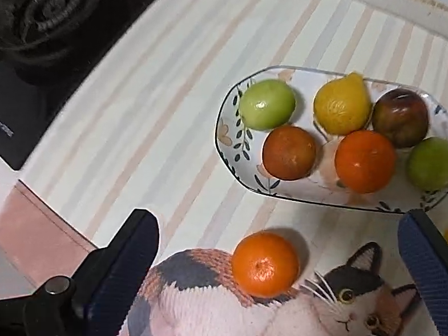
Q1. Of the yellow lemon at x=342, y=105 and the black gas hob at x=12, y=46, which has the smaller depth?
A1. yellow lemon

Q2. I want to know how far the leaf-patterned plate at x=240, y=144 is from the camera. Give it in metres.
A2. 0.383

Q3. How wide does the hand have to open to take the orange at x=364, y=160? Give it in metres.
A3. 0.061

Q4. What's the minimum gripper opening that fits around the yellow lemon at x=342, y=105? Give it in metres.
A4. 0.060

